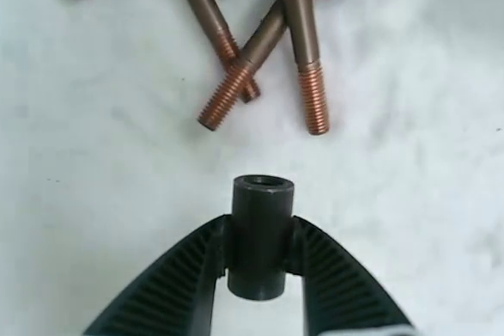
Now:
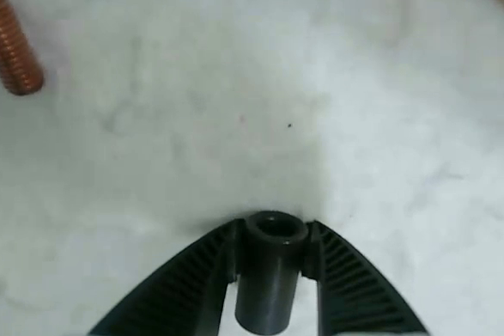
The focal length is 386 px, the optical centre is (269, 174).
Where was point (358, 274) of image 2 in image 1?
on the gripper
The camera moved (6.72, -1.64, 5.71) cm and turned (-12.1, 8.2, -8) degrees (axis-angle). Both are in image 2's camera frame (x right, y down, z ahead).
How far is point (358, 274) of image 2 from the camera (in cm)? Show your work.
In image 1: it moves with the camera, so can't triangulate
Depth by eye: about 10.4 cm
